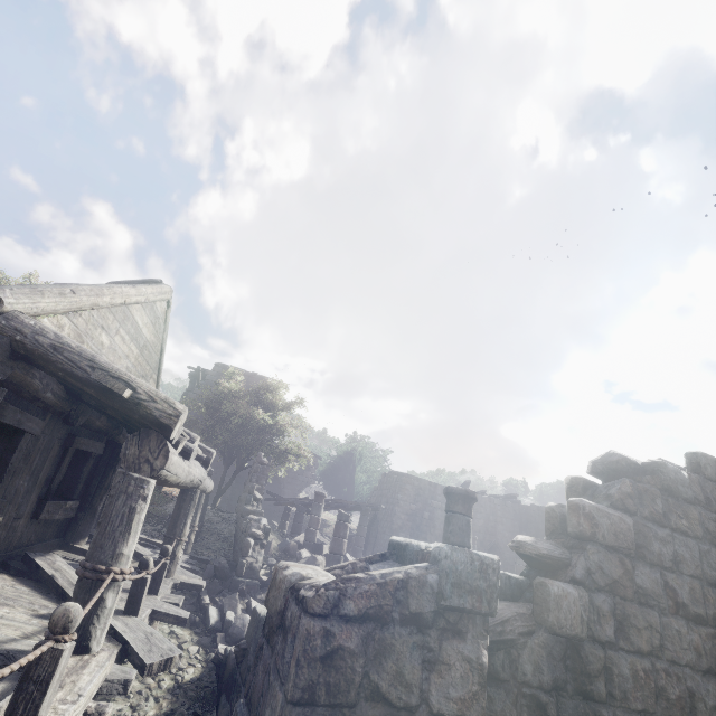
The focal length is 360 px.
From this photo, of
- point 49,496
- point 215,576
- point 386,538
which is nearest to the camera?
point 49,496

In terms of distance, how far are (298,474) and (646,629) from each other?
2658cm

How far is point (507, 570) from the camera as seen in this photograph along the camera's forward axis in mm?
24125

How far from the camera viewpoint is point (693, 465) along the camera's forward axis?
4703mm

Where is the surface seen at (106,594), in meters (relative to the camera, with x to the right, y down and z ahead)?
(-2.57, 2.42, 3.67)

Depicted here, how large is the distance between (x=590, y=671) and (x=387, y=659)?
2.12 m

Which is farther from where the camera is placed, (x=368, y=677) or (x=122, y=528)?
(x=122, y=528)

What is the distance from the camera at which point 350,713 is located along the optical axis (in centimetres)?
215

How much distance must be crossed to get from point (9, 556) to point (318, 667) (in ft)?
20.5

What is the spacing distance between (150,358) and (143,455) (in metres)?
6.27

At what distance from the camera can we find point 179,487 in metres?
6.81

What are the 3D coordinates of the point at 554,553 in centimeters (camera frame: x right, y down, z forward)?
(199, 198, 362)

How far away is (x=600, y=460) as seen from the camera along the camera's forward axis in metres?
4.70

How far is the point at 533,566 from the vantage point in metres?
3.81

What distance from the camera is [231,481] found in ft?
63.3

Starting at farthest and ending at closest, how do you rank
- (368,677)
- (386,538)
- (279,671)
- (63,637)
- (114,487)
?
(386,538) > (114,487) > (63,637) > (279,671) > (368,677)

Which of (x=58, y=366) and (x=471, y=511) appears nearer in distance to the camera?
(x=58, y=366)

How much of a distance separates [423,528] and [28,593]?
71.6 feet

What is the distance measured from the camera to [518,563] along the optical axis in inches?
848

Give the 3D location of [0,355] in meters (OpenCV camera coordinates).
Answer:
(-4.20, -0.03, 4.20)

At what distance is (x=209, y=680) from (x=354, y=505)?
554 inches

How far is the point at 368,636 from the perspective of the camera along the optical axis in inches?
91.7

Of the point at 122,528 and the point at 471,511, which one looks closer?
the point at 122,528
